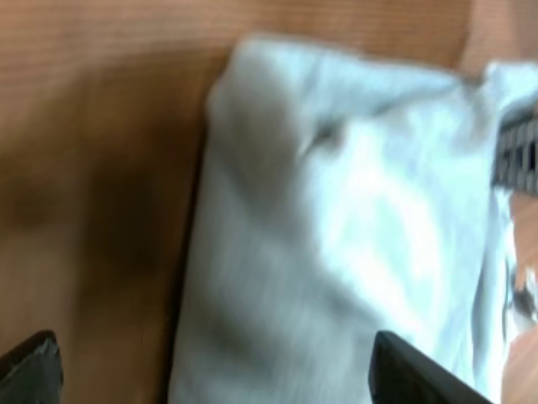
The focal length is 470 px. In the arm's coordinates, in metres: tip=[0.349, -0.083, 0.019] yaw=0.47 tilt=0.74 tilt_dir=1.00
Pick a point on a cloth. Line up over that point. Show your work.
Cloth: pixel (281, 319)
Spot straight below the gripper: (133, 305)
Error right in the picture ≈ 0.027 m
Error up in the picture ≈ -0.002 m
Picture right, in the arm's axes = (cos(yaw), sin(yaw)) = (cos(0.47), sin(0.47)) = (0.892, 0.453)
Picture up, in the arm's axes = (-sin(yaw), cos(yaw)) = (-0.453, 0.892)
Move = error right × picture right + error up × picture up = 0.027 × (0.892, 0.453) + (-0.002) × (-0.453, 0.892) = (0.025, 0.010) m
Target = tip + move = (0.349, -0.083) + (0.025, 0.010) = (0.374, -0.073) m
Length of the move = √(0.025² + 0.010²) = 0.027 m
Lined up before the move (within 0.02 m)? 0.027 ≥ 0.02, so no
